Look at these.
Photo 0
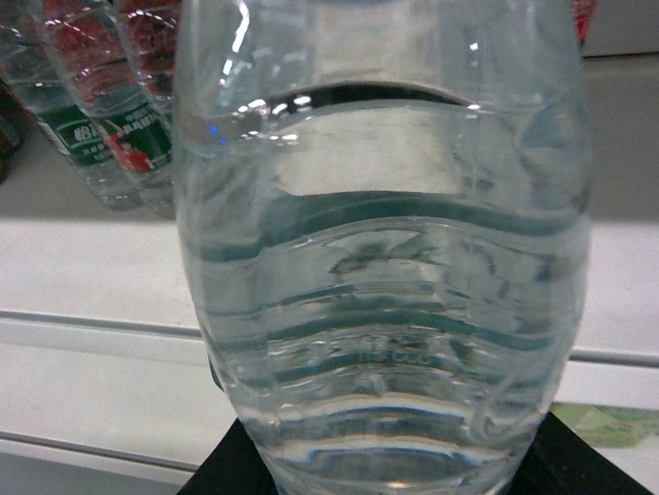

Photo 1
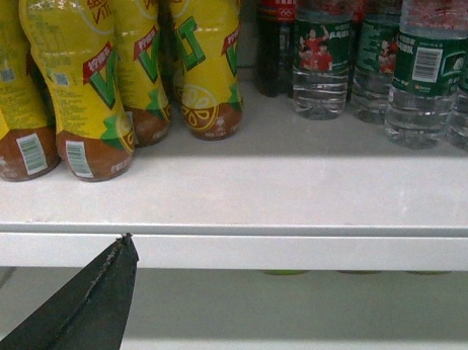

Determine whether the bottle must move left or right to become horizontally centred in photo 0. right
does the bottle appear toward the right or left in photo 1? right
